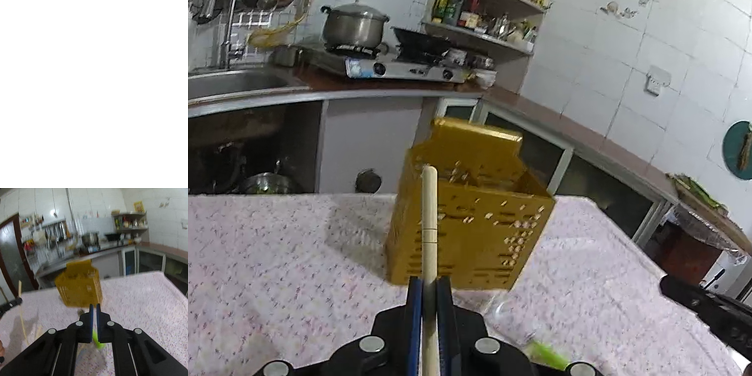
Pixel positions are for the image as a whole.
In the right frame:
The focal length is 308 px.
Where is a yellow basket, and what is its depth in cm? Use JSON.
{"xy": [478, 237], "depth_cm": 30.8}
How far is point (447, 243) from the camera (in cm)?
30.6
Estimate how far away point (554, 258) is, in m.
0.439
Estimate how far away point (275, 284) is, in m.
0.277
